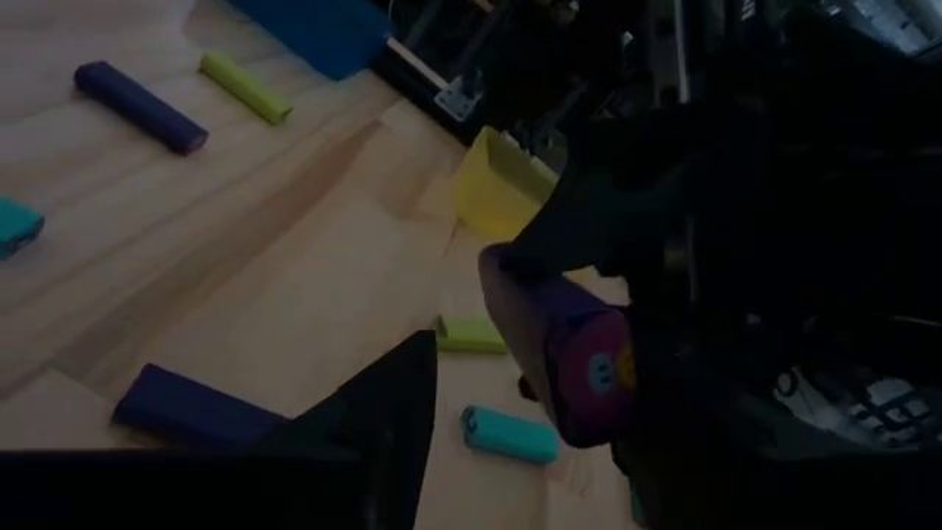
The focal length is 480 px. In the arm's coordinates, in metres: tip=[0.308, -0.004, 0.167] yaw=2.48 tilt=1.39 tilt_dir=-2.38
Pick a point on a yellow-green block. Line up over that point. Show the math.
Yellow-green block: at (270, 105)
Where the gripper would land: (518, 352)
Gap right in the picture ≈ -0.128 m
Gap up in the picture ≈ 0.339 m
Picture right, in the arm's axes = (cos(yaw), sin(yaw)) = (cos(2.48), sin(2.48)) = (-0.789, 0.614)
Picture up, in the arm's axes = (-sin(yaw), cos(yaw)) = (-0.614, -0.789)
Move = gap right · picture right + gap up · picture up = -0.128 · (-0.789, 0.614) + 0.339 · (-0.614, -0.789) = (-0.107, -0.346) m
Goal = tip + move = (0.308, -0.004) + (-0.107, -0.346) = (0.201, -0.350) m
Distance to move = √((-0.107)² + (-0.346)²) = 0.362 m
Lined up already (within 0.02 m)? 0.362 ≥ 0.02, so no
